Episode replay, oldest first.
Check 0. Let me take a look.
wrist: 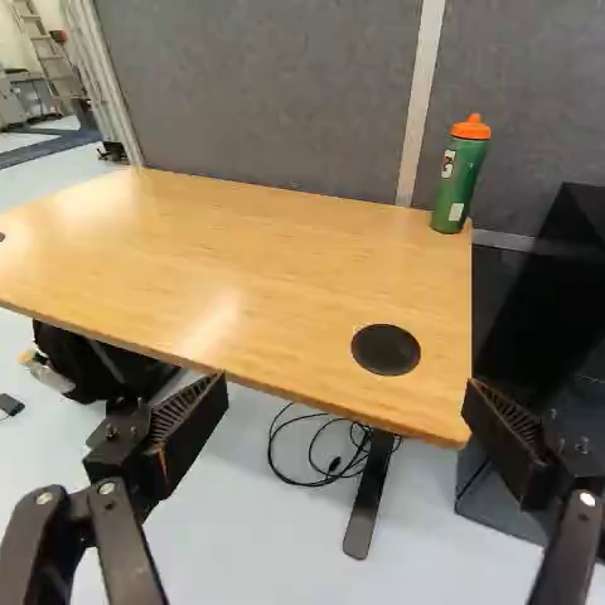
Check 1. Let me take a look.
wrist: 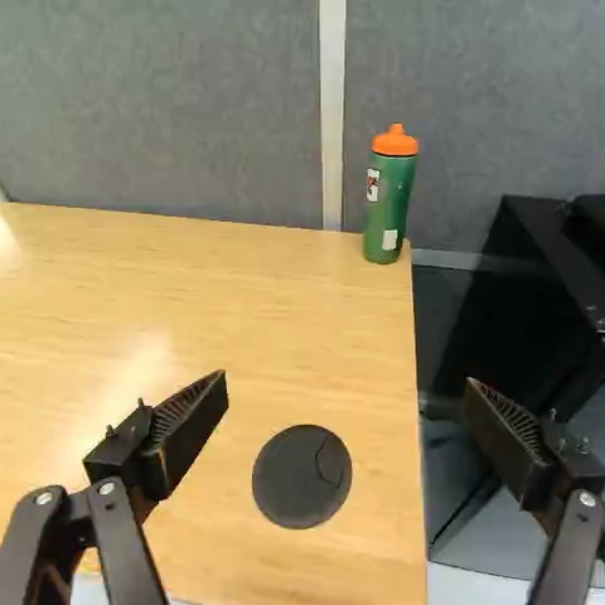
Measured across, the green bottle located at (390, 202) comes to 7 cm.
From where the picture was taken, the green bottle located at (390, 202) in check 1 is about 49 cm away.
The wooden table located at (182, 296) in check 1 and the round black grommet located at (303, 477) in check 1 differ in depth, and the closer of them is the round black grommet.
